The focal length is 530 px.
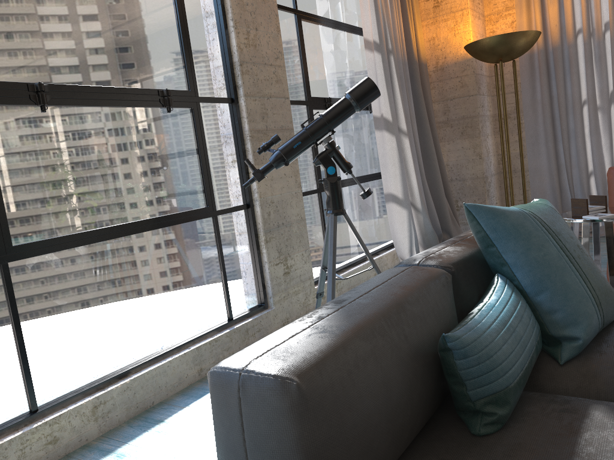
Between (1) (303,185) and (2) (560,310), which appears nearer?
(2) (560,310)

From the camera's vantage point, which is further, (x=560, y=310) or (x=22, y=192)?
(x=22, y=192)

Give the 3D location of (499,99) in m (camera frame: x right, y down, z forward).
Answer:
(1.68, -1.14, 4.63)

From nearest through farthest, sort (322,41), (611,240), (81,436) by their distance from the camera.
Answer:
(81,436) → (611,240) → (322,41)

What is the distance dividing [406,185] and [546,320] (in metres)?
2.93

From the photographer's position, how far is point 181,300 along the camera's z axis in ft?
8.98

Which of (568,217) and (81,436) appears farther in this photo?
(568,217)

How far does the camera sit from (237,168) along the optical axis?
313 cm

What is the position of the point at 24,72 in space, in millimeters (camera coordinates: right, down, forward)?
(-1120, -625, 2110)

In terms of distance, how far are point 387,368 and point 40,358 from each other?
1.63 metres

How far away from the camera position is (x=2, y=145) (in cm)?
203

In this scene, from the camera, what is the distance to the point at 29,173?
2108 millimetres

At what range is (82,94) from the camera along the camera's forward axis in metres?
2.30

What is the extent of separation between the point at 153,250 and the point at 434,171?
115 inches

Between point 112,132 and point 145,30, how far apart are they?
1.86ft

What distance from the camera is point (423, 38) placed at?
4946 mm

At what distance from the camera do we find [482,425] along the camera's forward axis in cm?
117

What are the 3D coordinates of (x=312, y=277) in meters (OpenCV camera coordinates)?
(0.04, 0.32, 3.60)

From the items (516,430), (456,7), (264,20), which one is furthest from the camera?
(456,7)

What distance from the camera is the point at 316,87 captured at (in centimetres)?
387

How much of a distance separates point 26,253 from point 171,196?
79 centimetres

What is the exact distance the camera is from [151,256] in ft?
8.48

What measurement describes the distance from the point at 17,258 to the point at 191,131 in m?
1.13
